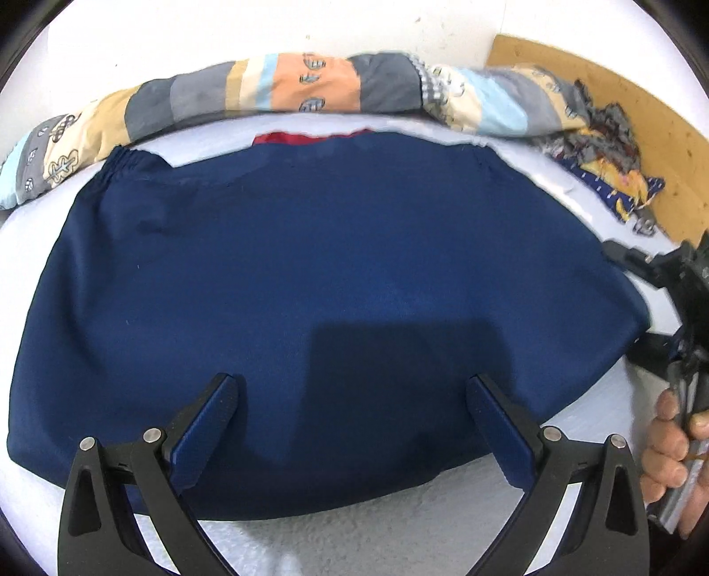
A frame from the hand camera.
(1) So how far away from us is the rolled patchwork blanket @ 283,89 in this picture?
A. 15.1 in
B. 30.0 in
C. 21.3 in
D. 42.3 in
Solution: A. 15.1 in
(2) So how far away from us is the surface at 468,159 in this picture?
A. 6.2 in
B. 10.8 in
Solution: B. 10.8 in
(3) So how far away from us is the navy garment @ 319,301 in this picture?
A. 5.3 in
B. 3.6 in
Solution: A. 5.3 in
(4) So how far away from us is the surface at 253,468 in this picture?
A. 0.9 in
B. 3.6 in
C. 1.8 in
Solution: B. 3.6 in
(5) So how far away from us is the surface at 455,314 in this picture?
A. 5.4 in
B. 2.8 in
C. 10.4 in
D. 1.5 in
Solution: A. 5.4 in
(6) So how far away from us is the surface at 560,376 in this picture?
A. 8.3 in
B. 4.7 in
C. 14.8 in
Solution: B. 4.7 in
